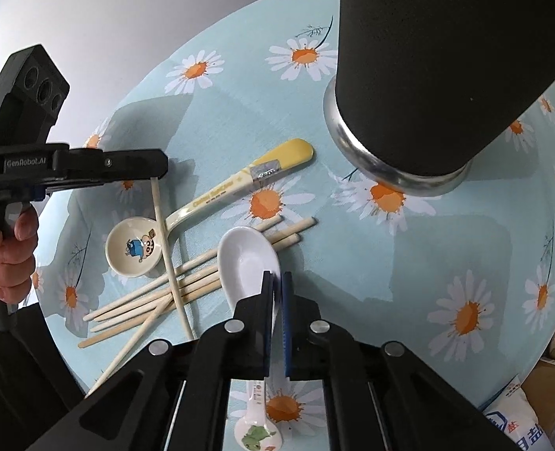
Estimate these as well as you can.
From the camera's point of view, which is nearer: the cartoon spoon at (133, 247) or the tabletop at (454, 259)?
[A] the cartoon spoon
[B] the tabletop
[B]

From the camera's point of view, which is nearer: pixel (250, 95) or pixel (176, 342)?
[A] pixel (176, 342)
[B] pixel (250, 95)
[A]

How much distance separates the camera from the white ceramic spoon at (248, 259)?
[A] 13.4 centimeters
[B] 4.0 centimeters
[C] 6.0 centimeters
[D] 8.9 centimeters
[A]

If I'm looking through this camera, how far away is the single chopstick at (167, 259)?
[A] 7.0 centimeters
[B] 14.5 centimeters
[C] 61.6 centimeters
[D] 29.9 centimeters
[B]

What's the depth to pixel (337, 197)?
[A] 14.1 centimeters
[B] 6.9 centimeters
[A]

